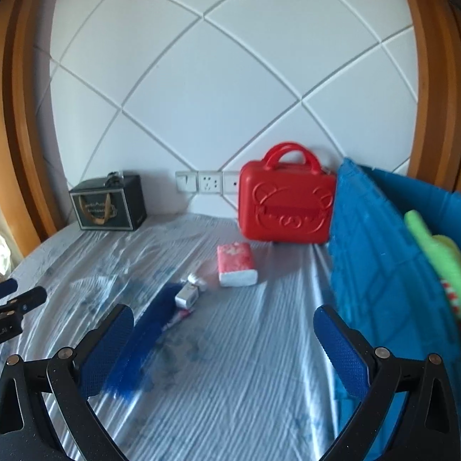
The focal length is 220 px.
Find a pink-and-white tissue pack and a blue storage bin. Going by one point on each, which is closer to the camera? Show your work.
Pink-and-white tissue pack: at (236, 264), depth ≈ 52.4 cm
Blue storage bin: at (388, 277), depth ≈ 18.4 cm
Comparison: 18.4 < 52.4
Answer: blue storage bin
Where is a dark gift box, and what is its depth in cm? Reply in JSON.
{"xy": [107, 206], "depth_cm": 68.0}
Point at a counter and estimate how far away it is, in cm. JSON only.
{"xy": [228, 355], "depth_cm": 38.8}
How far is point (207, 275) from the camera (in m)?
0.573
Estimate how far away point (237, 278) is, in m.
0.518
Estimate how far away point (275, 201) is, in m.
0.577
